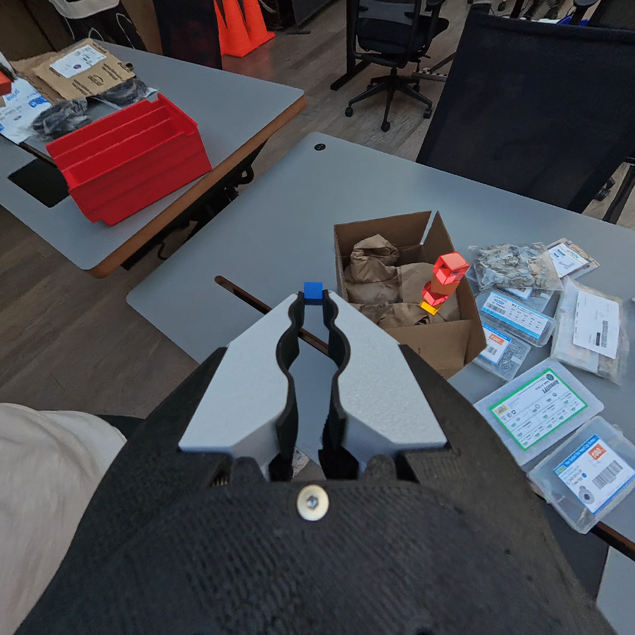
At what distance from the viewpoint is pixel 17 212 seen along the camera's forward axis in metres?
0.652

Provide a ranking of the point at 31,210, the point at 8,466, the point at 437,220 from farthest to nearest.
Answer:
the point at 31,210 > the point at 437,220 > the point at 8,466

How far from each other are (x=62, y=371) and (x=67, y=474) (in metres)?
1.618

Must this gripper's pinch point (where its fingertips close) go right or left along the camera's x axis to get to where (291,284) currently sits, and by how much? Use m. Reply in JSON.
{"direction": "left", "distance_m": 0.058}

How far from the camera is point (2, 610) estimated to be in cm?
17.8

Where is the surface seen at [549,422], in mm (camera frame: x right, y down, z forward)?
(355, 161, 408)

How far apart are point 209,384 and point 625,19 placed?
1.988 m

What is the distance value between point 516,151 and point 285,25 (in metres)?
4.090

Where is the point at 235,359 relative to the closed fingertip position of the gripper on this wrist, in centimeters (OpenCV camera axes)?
(-2.6, 2.7, -6.3)

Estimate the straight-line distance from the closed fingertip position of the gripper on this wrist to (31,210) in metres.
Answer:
0.891

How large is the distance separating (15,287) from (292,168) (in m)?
2.120

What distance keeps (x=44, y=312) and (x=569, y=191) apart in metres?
2.489

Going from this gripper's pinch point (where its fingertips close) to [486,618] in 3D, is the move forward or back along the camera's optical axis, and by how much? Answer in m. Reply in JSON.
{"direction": "back", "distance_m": 0.115}

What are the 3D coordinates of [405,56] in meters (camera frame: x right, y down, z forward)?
(0.566, -1.675, 1.711)

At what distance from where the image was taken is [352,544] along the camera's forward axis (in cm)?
4.5

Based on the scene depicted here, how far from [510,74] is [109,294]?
2.026 metres

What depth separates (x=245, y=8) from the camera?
2928mm

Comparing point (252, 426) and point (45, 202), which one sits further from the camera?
point (45, 202)

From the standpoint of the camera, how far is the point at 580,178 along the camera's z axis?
2.131ft

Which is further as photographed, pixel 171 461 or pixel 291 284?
pixel 291 284

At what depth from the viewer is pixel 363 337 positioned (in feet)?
0.325

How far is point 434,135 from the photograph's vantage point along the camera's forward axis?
0.787 meters

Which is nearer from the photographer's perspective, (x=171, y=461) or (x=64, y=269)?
(x=171, y=461)

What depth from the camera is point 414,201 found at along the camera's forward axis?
67.2cm

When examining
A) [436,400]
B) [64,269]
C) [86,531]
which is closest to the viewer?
[86,531]

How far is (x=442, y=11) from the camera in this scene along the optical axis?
3.046 meters

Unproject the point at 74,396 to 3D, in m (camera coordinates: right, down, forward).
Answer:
(-1.221, 0.397, 1.341)
